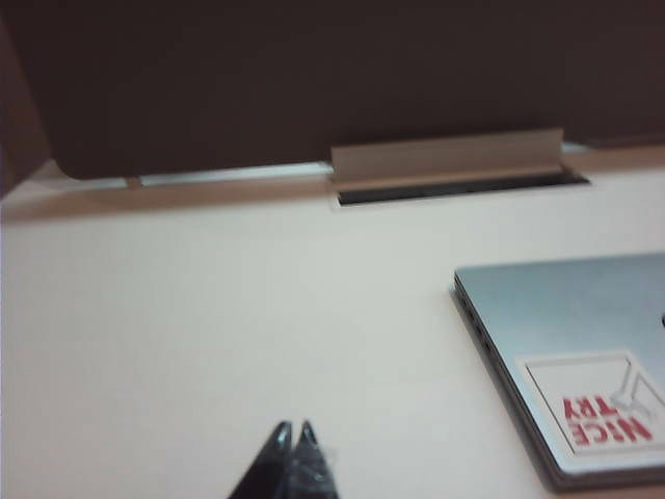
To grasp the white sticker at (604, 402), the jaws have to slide right.
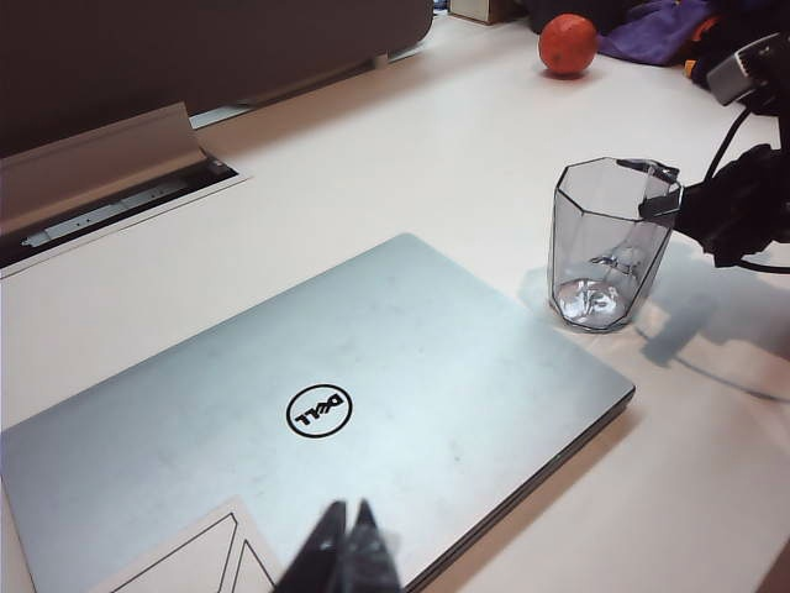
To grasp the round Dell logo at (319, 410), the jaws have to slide left.
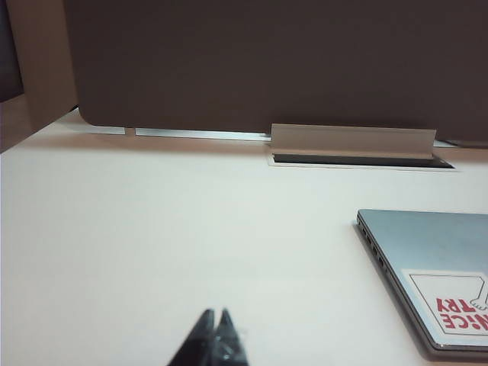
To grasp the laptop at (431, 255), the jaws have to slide right.
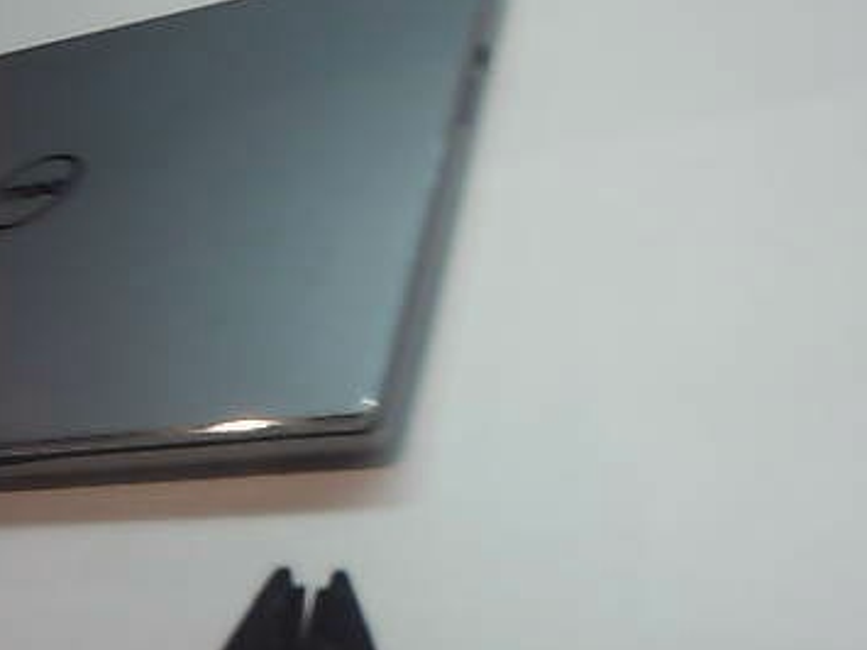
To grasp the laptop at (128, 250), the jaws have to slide left.
